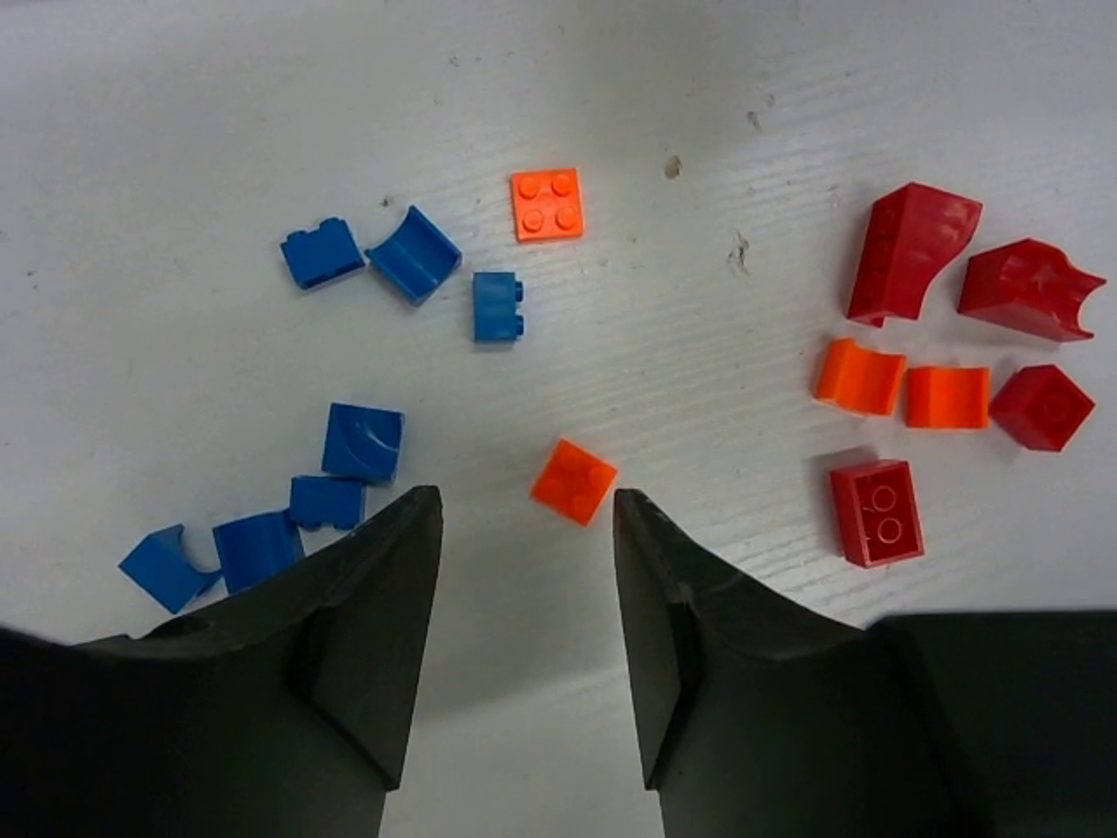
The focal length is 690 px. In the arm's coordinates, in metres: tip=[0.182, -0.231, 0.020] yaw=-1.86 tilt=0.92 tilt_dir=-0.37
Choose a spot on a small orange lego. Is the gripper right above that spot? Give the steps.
Small orange lego: pixel (571, 480)
Spot straight below the gripper: (531, 498)
Gap right in the image ≈ 0.009 m
Gap up in the image ≈ 0.004 m
Image right, in the arm's axes = (cos(yaw), sin(yaw)) = (cos(-1.86), sin(-1.86)) = (-0.285, -0.958)
Image up, in the arm's axes = (-sin(yaw), cos(yaw)) = (0.958, -0.285)
Move = gap right × image right + gap up × image up = 0.009 × (-0.285, -0.958) + 0.004 × (0.958, -0.285) = (0.001, -0.010) m
Target = tip + move = (0.182, -0.231) + (0.001, -0.010) = (0.183, -0.241) m
Distance to move = √(0.001² + (-0.010)²) = 0.010 m
Lined up (within 0.02 m)? 0.010 < 0.02, so yes
